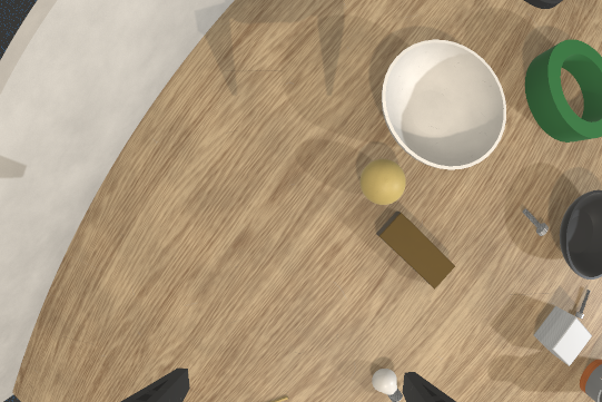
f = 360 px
| sideways move to the block at x=415, y=248 | Right by 0.106 meters |
| sideways move to the bowl at x=592, y=234 | Right by 0.348 meters |
| sideways move to the bolt at x=541, y=227 | Right by 0.259 meters |
